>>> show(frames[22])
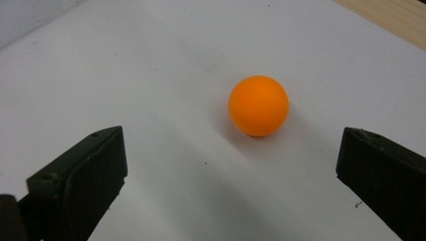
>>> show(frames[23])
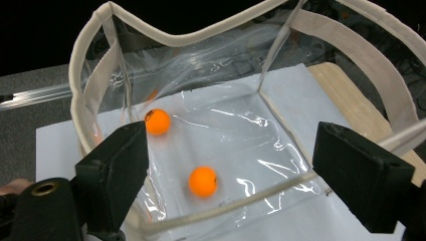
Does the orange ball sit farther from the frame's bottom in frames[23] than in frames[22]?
no

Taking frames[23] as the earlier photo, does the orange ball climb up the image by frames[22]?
yes

